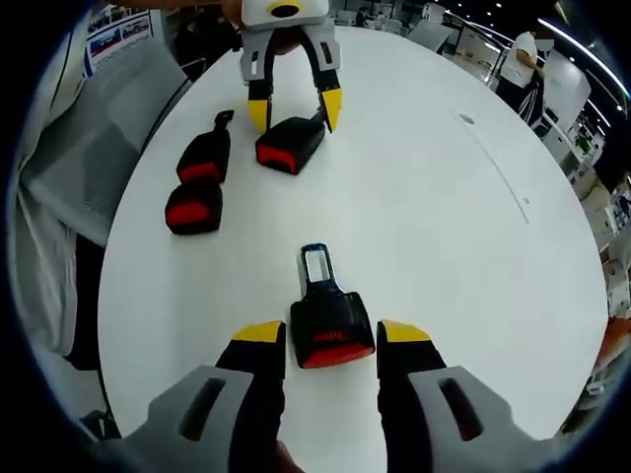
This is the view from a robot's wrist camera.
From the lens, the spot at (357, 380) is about 126 millimeters away.
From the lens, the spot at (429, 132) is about 288 millimeters away.
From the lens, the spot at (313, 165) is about 222 millimeters away.
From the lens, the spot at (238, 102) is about 286 millimeters away.
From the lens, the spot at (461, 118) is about 337 millimeters away.
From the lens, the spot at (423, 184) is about 225 millimeters away.
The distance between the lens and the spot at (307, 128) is 202 millimeters.
